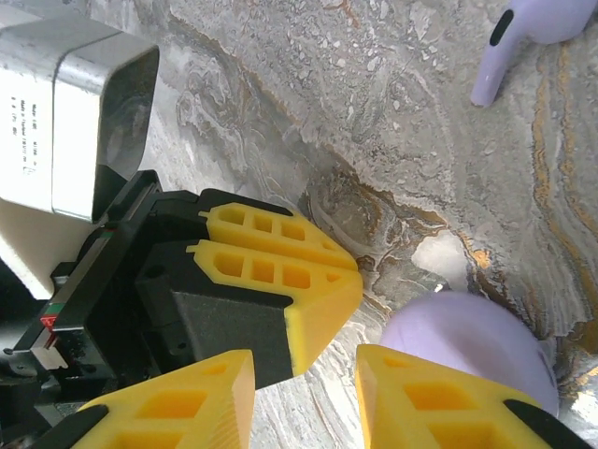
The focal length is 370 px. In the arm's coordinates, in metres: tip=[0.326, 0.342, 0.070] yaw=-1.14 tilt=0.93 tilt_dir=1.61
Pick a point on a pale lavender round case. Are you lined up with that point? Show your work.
Pale lavender round case: at (460, 331)
Spot straight below the gripper: (392, 325)
Offset right in the image ~ 0.021 m
Offset up in the image ~ 0.006 m
Image right, in the arm's axes = (cos(yaw), sin(yaw)) = (cos(-1.14), sin(-1.14)) = (0.418, -0.909)
Image up, in the arm's axes = (-sin(yaw), cos(yaw)) = (0.909, 0.418)
Move = offset right * image right + offset up * image up = 0.021 * (0.418, -0.909) + 0.006 * (0.909, 0.418) = (0.014, -0.017) m
Goal = tip + move = (0.326, 0.342) + (0.014, -0.017) = (0.340, 0.325) m
Length of the move = sqrt(0.014**2 + (-0.017)**2) = 0.022 m
Lined up (within 0.02 m)? 0.022 >= 0.02, so no
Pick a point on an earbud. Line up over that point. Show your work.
Earbud: at (547, 21)
Spot straight below the gripper: (392, 325)
Offset right in the image ~ 0.036 m
Offset up in the image ~ 0.081 m
Image right, in the arm's axes = (cos(yaw), sin(yaw)) = (cos(-1.14), sin(-1.14)) = (0.418, -0.909)
Image up, in the arm's axes = (-sin(yaw), cos(yaw)) = (0.909, 0.418)
Move = offset right * image right + offset up * image up = 0.036 * (0.418, -0.909) + 0.081 * (0.909, 0.418) = (0.089, 0.001) m
Goal = tip + move = (0.326, 0.342) + (0.089, 0.001) = (0.415, 0.343) m
Length of the move = sqrt(0.089**2 + 0.001**2) = 0.089 m
Lined up before the move (within 0.02 m)? 0.089 >= 0.02, so no
